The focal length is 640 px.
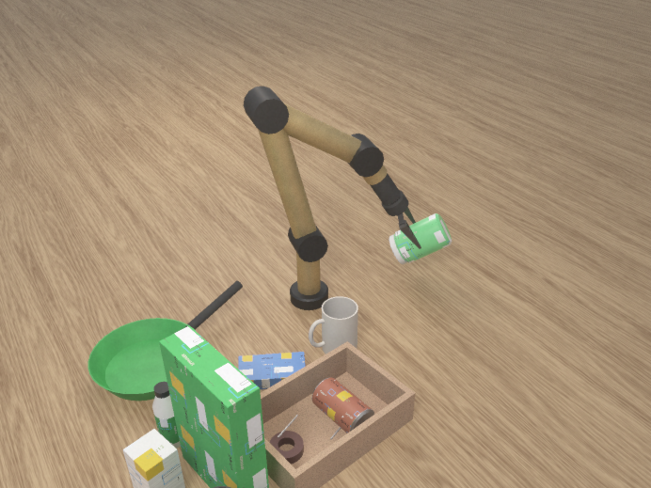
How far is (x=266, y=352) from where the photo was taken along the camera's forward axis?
1462mm

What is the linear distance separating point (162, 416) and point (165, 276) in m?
0.588

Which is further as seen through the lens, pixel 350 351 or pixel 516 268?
pixel 516 268

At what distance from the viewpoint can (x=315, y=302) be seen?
1571mm

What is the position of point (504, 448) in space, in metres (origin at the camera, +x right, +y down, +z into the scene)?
(0.346, 0.396, 1.224)

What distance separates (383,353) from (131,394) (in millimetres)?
549

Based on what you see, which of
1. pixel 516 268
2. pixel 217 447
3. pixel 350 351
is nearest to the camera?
pixel 217 447

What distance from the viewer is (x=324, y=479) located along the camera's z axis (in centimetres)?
115.5

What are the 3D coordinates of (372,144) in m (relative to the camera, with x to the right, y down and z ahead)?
(0.104, -0.223, 1.440)

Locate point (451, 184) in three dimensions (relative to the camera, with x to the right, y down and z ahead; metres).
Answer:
(0.419, -0.197, 2.136)

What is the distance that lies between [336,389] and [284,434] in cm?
13.2

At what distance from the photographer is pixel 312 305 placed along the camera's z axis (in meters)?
1.573

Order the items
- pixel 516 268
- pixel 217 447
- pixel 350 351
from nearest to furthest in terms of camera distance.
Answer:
1. pixel 217 447
2. pixel 350 351
3. pixel 516 268

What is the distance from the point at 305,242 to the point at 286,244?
36.5cm

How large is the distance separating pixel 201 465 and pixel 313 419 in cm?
24.7

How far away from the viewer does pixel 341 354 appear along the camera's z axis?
1360 mm

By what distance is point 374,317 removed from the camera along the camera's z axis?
1561 millimetres

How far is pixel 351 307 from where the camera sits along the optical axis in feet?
4.740

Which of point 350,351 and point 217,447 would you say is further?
point 350,351

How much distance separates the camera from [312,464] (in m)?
1.112

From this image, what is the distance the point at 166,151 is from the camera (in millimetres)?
2365

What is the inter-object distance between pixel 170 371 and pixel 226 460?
0.172 meters
